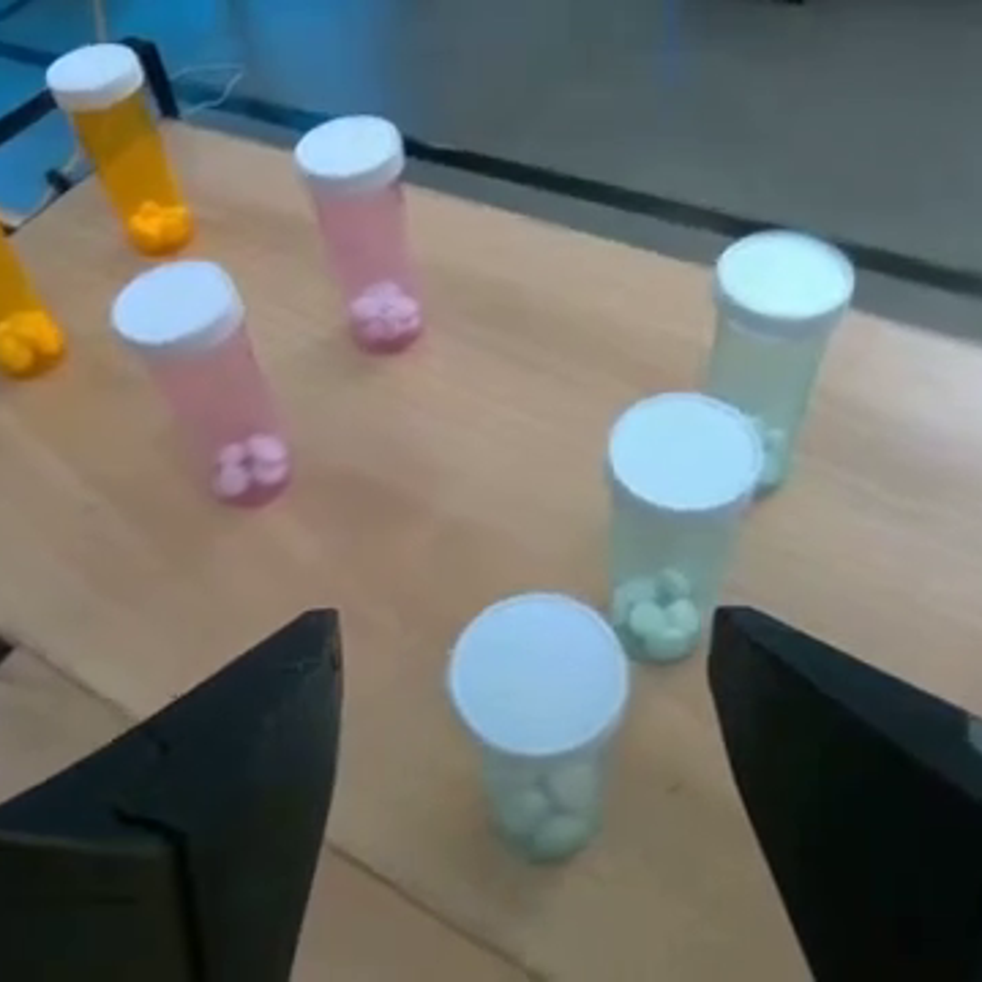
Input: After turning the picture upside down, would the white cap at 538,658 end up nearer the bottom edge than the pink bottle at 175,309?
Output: no
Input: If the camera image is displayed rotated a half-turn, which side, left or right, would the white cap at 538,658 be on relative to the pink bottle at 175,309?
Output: left
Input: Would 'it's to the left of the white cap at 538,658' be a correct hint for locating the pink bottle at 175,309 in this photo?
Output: yes
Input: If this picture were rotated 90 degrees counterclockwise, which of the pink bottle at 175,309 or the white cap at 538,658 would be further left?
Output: the pink bottle
